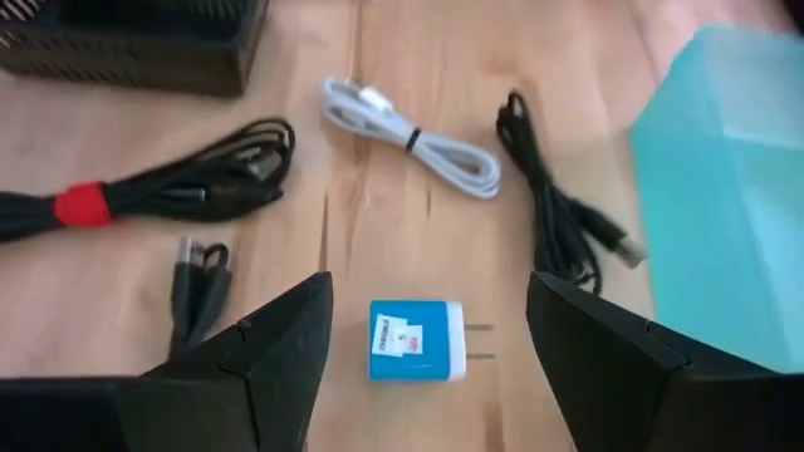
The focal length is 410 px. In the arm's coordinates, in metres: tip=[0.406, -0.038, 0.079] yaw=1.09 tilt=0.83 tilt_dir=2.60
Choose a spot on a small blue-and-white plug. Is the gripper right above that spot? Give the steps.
Small blue-and-white plug: pixel (417, 339)
Going straight down, the gripper lands at: (416, 338)
Error right in the picture ~ 0.001 m
Error up in the picture ~ 0.000 m
Picture right, in the arm's axes = (cos(yaw), sin(yaw)) = (cos(1.09), sin(1.09)) = (0.462, 0.887)
Picture up, in the arm's axes = (-sin(yaw), cos(yaw)) = (-0.887, 0.462)
Move = error right * picture right + error up * picture up = 0.001 * (0.462, 0.887) + 0.000 * (-0.887, 0.462) = (0.000, 0.001) m
Goal = tip + move = (0.406, -0.038) + (0.000, 0.001) = (0.406, -0.037) m
Length of the move = sqrt(0.000**2 + 0.001**2) = 0.001 m
Lined up (within 0.02 m)? 0.001 < 0.02, so yes
